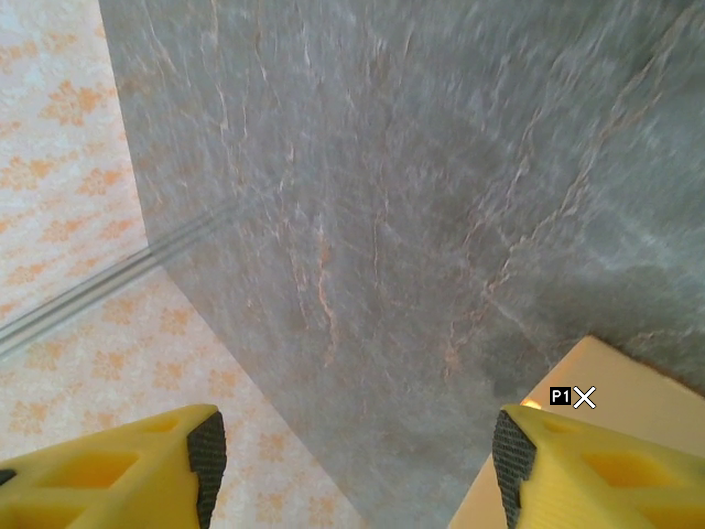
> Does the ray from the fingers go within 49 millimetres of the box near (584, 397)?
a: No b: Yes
a
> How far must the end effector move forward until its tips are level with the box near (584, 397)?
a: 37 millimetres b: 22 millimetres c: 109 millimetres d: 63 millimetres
a
